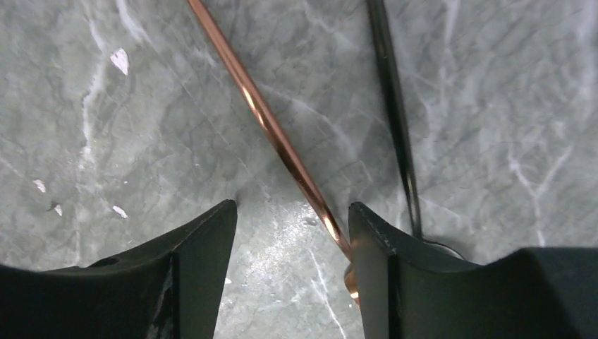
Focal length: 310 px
Q: Tell me how much more distant the worktop near (106, 141) is than the surface at (205, 321).
A: by 1.6 inches
Q: What's the range from the camera to the surface at (371, 139)?
A: Maybe 5.6 inches.
Q: I'd like the distance from the camera to the surface at (129, 100).
A: The surface at (129, 100) sits about 5.3 inches away.
Q: depth of the surface at (303, 119)
A: Roughly 5.5 inches from the viewpoint.
Q: Roughly how far is the surface at (159, 68) from the worktop near (106, 141) in the actual scene?
A: That's roughly 1.8 inches.
Q: Estimate depth: the surface at (393, 135).
A: Looks like 5.5 inches.
